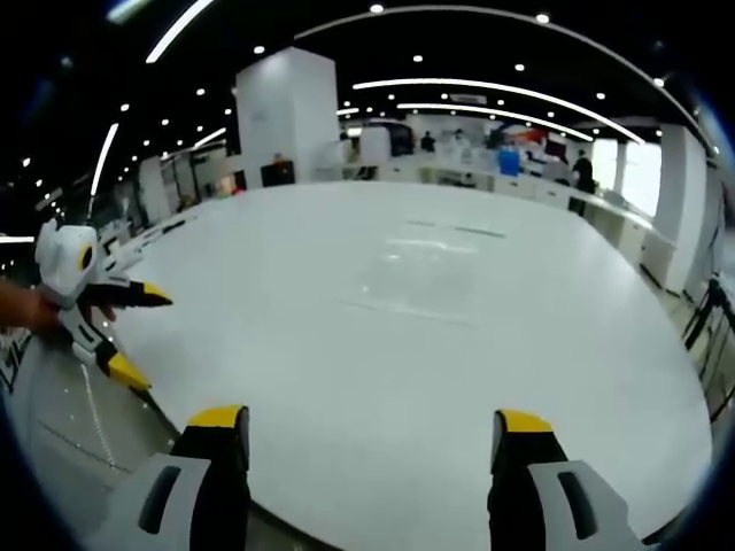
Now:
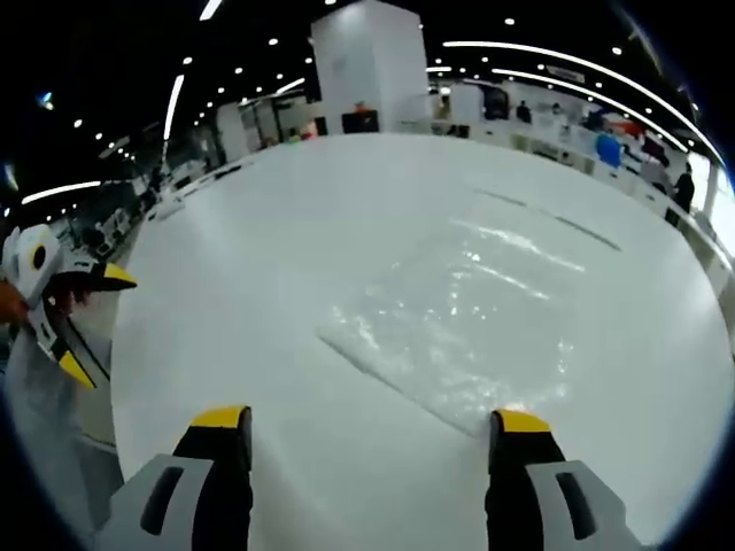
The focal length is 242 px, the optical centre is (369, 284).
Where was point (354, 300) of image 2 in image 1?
[352, 280]
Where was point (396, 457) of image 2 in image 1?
[411, 334]
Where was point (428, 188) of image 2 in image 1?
[367, 220]
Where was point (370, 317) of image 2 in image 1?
[365, 285]
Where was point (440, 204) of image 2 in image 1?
[378, 228]
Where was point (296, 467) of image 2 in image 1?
[363, 357]
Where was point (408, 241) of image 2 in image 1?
[368, 250]
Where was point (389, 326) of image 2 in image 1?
[377, 287]
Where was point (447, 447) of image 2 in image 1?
[432, 324]
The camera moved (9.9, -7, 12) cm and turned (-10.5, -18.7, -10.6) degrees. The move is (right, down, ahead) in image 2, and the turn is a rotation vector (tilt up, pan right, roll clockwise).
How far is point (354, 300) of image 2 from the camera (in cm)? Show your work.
Same point in image 1: (352, 280)
Lens distortion: small
With the camera's turn undone = (352, 280) rotated by (10.5, 18.7, 10.6) degrees = (438, 238)
Disparity in x = 438 - 354 = 84 px
Pixels from centre = 438 - 369 = 69 px
Depth = (focal length × move right - pixels from centre × move ahead) / disparity = (242 × 9.9 - 69 × 12) / 84 = (2395.8 - 828) / 84 = 1567.8 / 84 = 18.7 cm
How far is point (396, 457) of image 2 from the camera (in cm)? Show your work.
Same point in image 1: (411, 334)
Lens distortion: too large to triangulate
Estimated depth ≈ 10.4 cm
